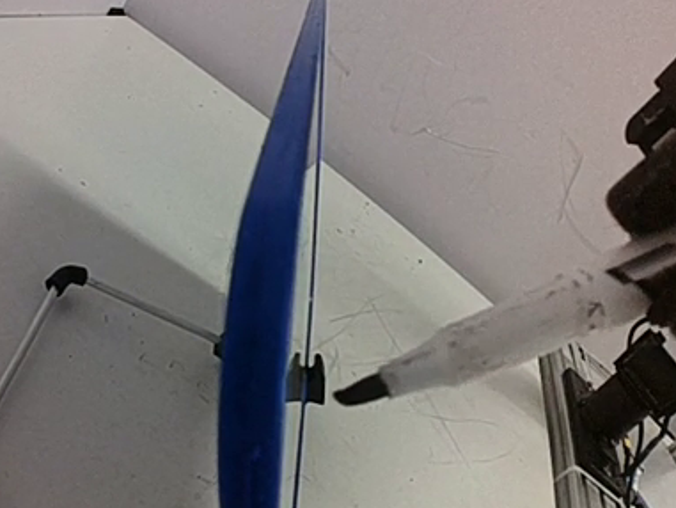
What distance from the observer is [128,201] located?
418 millimetres

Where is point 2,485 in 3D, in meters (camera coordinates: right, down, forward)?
(-0.133, 0.093, 0.203)

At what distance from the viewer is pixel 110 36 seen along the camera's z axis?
0.654 meters

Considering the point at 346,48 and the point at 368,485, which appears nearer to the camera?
the point at 368,485

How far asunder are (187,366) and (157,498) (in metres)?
0.093

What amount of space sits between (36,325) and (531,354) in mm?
270

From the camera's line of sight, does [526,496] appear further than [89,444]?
Yes

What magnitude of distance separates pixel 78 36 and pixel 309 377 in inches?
18.18

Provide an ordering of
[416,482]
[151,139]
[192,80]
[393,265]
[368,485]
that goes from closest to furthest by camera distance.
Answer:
[368,485], [416,482], [151,139], [393,265], [192,80]

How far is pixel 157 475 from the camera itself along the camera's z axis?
26.1 centimetres

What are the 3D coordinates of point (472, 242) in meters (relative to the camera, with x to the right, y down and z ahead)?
(0.177, -0.016, 0.782)

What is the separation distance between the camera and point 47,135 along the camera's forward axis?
0.412 m

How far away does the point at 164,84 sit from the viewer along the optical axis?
2.074 ft

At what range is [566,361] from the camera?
758 millimetres

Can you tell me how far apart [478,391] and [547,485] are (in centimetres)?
11.1

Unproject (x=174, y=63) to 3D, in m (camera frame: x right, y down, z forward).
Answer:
(-0.199, -0.240, 0.710)

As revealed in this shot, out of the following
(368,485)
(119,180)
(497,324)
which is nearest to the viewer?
(497,324)

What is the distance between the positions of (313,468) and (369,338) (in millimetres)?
174

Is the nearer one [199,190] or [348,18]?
[199,190]

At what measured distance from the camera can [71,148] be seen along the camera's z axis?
1.385 ft

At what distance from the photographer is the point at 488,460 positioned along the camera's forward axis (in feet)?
1.536

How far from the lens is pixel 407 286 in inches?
24.74

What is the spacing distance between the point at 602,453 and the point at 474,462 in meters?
0.224
